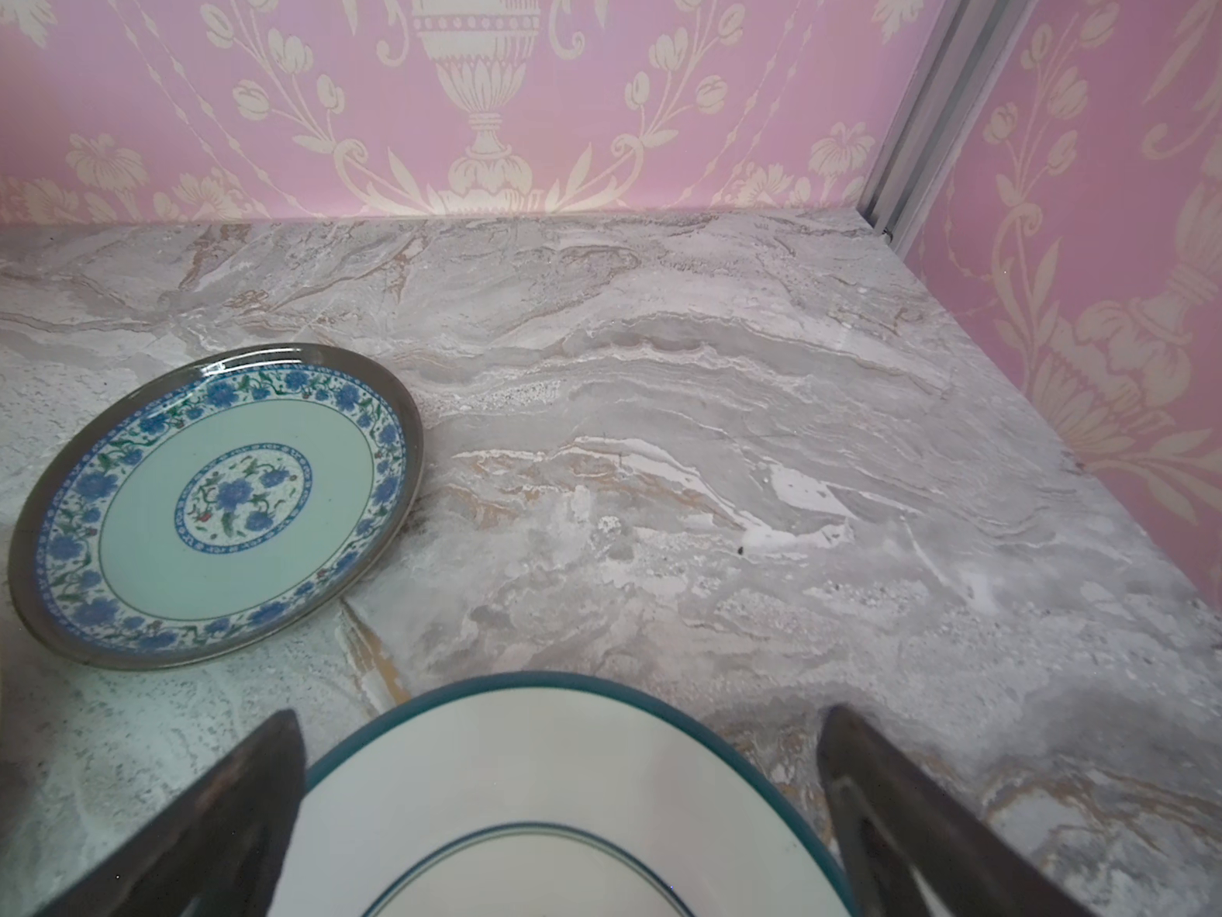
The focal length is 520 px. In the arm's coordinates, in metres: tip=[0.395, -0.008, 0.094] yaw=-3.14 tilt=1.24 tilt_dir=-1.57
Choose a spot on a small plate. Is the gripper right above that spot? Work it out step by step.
Small plate: pixel (217, 506)
Going straight down, the gripper lands at: (552, 835)
Gap right in the image ≈ -0.141 m
Gap up in the image ≈ 0.105 m
Image right, in the arm's axes = (cos(yaw), sin(yaw)) = (cos(-3.14), sin(-3.14)) = (-1.000, -0.002)
Image up, in the arm's axes = (-sin(yaw), cos(yaw)) = (0.002, -1.000)
Move = gap right × image right + gap up × image up = -0.141 × (-1.000, -0.002) + 0.105 × (0.002, -1.000) = (0.141, -0.105) m
Goal = tip + move = (0.395, -0.008) + (0.141, -0.105) = (0.536, -0.113) m
Length of the move = √(0.141² + (-0.105)²) = 0.176 m
Lined up (within 0.02 m)? 0.176 ≥ 0.02, so no
